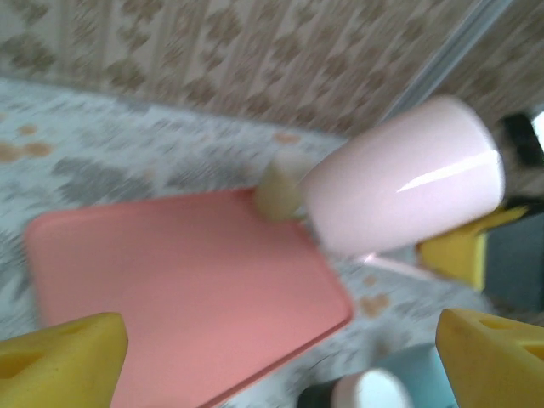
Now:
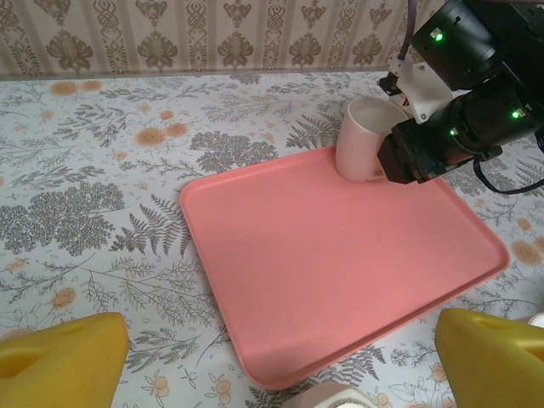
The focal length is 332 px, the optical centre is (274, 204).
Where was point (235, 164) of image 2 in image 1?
[103, 199]
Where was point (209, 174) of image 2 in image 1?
[69, 207]
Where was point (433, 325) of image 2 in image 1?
[287, 379]
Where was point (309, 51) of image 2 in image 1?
[205, 92]
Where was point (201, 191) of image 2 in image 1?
[56, 226]
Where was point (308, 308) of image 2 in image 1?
[162, 366]
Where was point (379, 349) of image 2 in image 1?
[234, 406]
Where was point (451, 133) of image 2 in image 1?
moved
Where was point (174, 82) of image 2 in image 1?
[45, 93]
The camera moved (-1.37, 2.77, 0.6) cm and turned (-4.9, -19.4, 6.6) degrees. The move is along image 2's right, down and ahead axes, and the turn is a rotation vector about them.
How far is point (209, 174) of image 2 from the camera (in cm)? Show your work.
In image 1: (69, 207)
Lens distortion: small
With the camera's turn undone = (69, 207) rotated by (4.9, 19.4, -6.6) degrees = (201, 194)
Disparity in y = 194 - 174 = 20 px
Pixels from centre = 194 - 204 = -10 px
Depth = (focal length · move down - pixels from centre · move ahead) / disparity = (332 · 2.77 - (-10) · 0.6) / 20 = (919.64 - (-6)) / 20 = 925.64 / 20 = 46.3 cm
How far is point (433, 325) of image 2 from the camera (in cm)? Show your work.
In image 1: (287, 379)
Lens distortion: small
With the camera's turn undone = (287, 379) rotated by (4.9, 19.4, -6.6) degrees = (423, 347)
Disparity in y = 347 - 325 = 22 px
Pixels from centre = 347 - 204 = 143 px
Depth = (focal length · move down - pixels from centre · move ahead) / disparity = (332 · 2.77 - 143 · 0.6) / 22 = (919.64 - 85.8) / 22 = 833.84 / 22 = 37.9 cm
